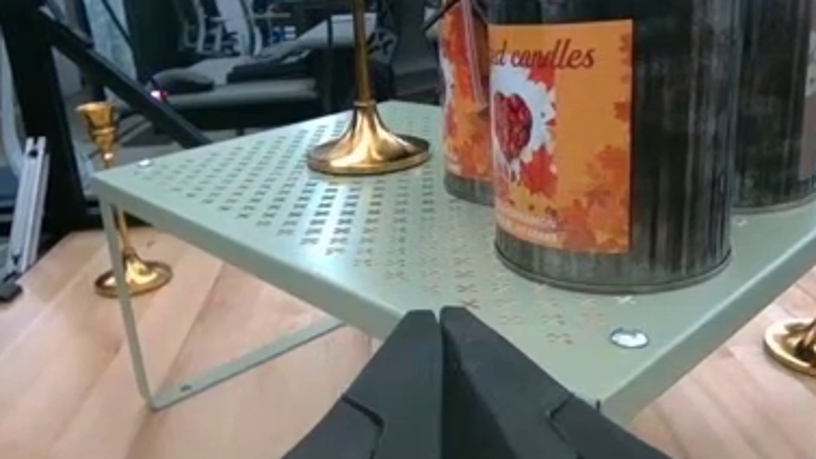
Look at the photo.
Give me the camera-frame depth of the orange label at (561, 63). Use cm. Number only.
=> 17.1
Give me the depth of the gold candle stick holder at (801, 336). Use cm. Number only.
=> 44.2
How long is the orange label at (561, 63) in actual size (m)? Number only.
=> 0.057
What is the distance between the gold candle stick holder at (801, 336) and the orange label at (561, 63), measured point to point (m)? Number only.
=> 0.370
